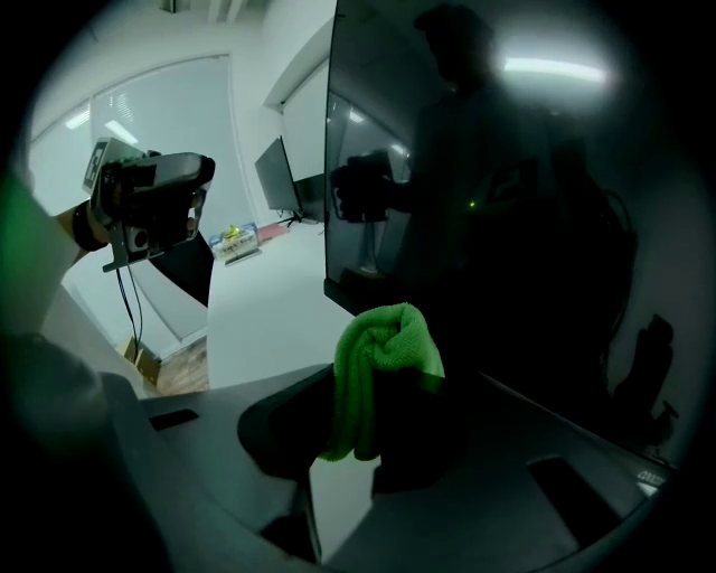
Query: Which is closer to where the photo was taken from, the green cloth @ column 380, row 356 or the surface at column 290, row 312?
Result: The green cloth @ column 380, row 356 is the nearer one.
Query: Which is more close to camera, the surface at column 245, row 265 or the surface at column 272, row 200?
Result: The closer one is the surface at column 245, row 265.
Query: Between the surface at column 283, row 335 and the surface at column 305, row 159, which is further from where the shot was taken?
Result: The surface at column 305, row 159, it's more distant.
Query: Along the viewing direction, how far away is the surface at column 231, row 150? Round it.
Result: Approximately 0.94 meters.
